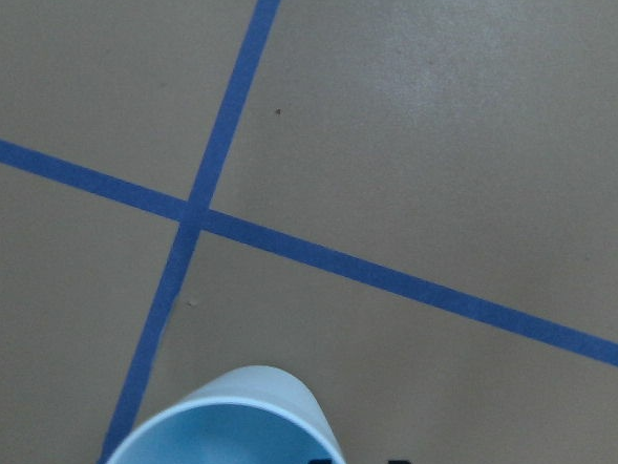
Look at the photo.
**distance from camera to the point at <47, 47>? Answer in m. Tell me briefly.**
Somewhere near 0.222 m.

**i need the depth for the point at <431, 99>
Answer in m. Tell me briefly.**
About 0.220 m from the camera.

**For this image, determine the depth of the point at <493, 128>. Answer in m. Tell me briefly.**
Close to 0.219 m.

**How far is the point at <94, 229> from where the picture was taken? Answer in m. Tell me briefly.**
Maybe 0.220 m.

